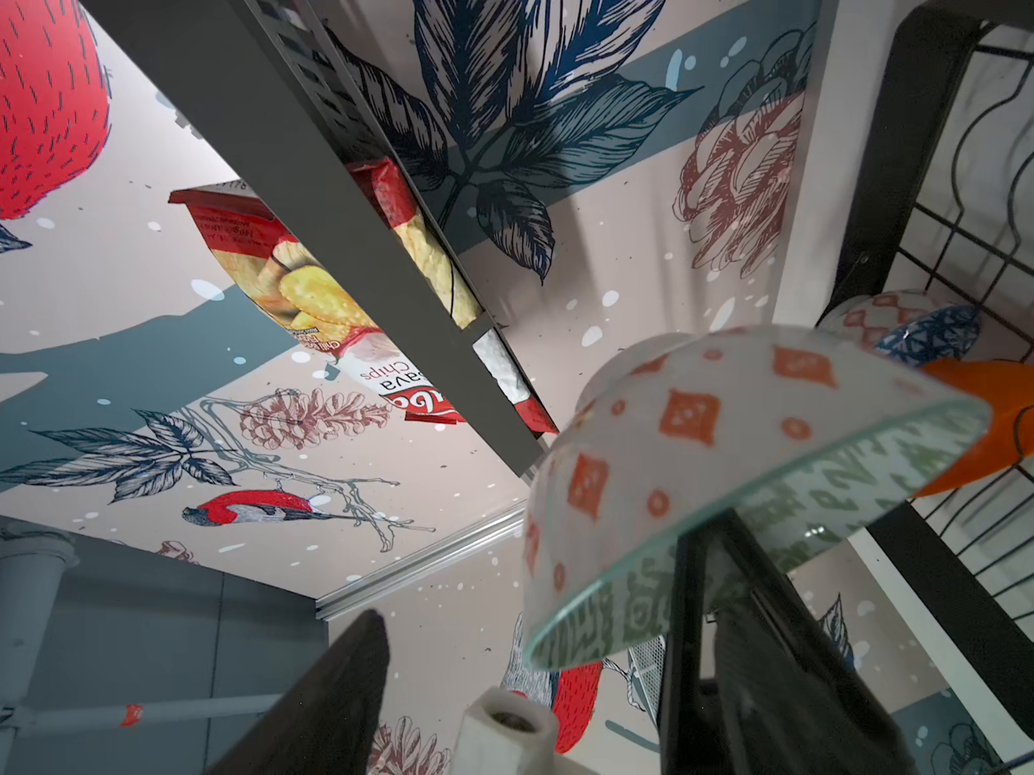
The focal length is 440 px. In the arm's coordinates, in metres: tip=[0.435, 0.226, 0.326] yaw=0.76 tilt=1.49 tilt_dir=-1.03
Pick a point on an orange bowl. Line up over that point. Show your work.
Orange bowl: pixel (1025, 391)
Where the gripper would land: (545, 630)
Offset right in the picture ≈ 0.088 m
Offset up in the picture ≈ -0.154 m, ignoring height (the point only appears above the landing spot because of the viewpoint)
Picture right, in the arm's axes = (cos(yaw), sin(yaw)) = (cos(0.76), sin(0.76)) = (0.725, 0.689)
Picture up, in the arm's axes = (-sin(yaw), cos(yaw)) = (-0.689, 0.725)
Move = offset right × picture right + offset up × picture up = 0.088 × (0.725, 0.689) + (-0.154) × (-0.689, 0.725) = (0.170, -0.051) m
Target = tip + move = (0.435, 0.226) + (0.170, -0.051) = (0.605, 0.175) m
Length of the move = √(0.170² + (-0.051)²) = 0.177 m
Lined up before the move (within 0.02 m)? 0.177 ≥ 0.02, so no
